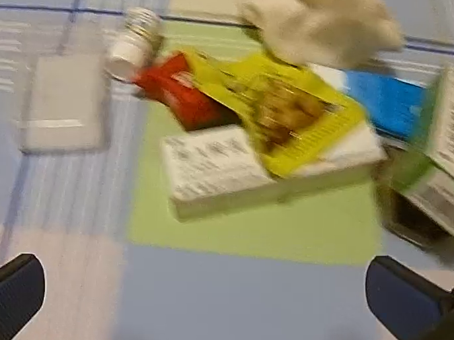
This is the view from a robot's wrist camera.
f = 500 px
Rotating the picture 90 degrees counterclockwise, which would sit farther right, the yellow snack pouch or the crumpled white tissue?
=> The yellow snack pouch
Would choosing the small white bottle @ x=134, y=44 be an error if the request was for whichever of the small white bottle @ x=134, y=44 and the crumpled white tissue is further left in the image?
=> No
If you swept your eyes down from the top edge of the picture, which of the yellow snack pouch or the small white bottle @ x=134, y=44 would you come to first?
=> The small white bottle
From the camera's view, is it untrue that the small white bottle @ x=134, y=44 is not to the right of the yellow snack pouch?
=> No
Looking at this photo directly, which side of the picture is the crumpled white tissue on, right or left?
=> Right
Which half of the photo could you skip when looking for the part of the green-and-white medicine box @ x=449, y=158, right or left?
=> Left
